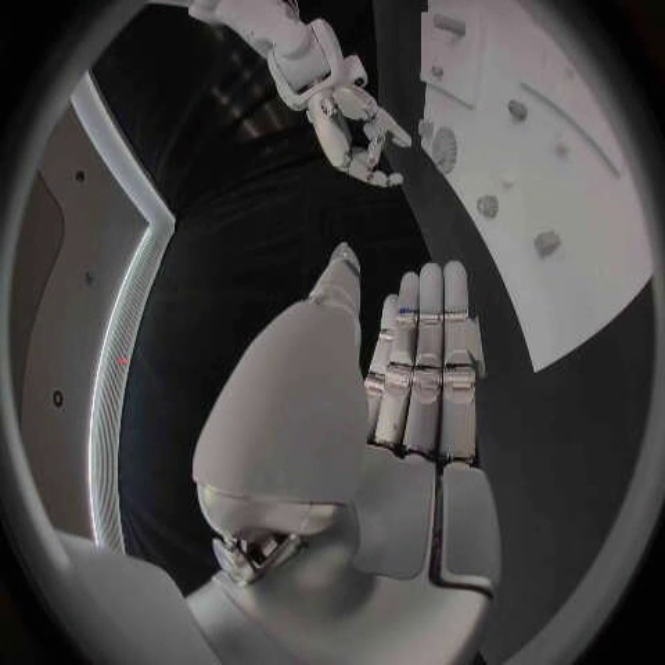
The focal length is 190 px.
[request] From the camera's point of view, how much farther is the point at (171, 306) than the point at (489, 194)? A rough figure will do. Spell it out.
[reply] Seven hundred thirty-six millimetres
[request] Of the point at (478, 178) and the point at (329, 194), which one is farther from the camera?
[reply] The point at (329, 194)
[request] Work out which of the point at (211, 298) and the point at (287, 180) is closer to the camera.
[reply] The point at (211, 298)
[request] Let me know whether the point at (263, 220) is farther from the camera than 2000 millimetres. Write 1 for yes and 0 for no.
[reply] 0
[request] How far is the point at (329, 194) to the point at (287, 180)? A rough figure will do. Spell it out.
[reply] Four hundred two millimetres
